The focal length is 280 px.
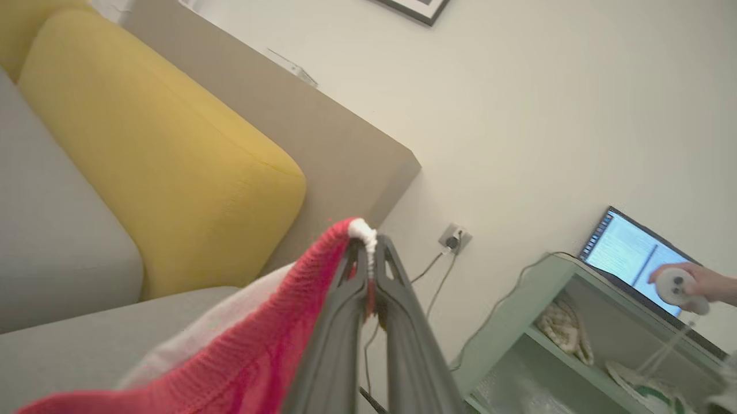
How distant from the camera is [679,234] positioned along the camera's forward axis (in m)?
0.82

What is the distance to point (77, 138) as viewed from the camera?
746 millimetres

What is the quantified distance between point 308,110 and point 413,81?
443 mm

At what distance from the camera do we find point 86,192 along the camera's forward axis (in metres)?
0.67

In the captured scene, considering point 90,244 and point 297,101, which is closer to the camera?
point 90,244

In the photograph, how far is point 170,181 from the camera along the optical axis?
0.64 meters

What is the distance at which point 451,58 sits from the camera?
3.473 feet

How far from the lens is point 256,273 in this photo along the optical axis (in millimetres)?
916

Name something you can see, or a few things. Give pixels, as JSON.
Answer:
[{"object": "green shelf", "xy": [568, 359]}]

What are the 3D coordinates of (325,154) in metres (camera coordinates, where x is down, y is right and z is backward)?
(-0.207, -0.138, -0.896)

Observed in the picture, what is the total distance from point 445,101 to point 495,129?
213mm

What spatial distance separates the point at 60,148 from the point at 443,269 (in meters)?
1.25

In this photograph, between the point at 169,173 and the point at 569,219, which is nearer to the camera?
the point at 169,173

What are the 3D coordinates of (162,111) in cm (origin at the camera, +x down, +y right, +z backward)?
(-26.9, -51.5, -68.4)

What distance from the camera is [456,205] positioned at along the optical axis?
1025 mm

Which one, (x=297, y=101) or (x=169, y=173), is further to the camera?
(x=297, y=101)

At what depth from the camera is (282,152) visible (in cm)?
84.9

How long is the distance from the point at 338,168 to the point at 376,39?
65.2 cm
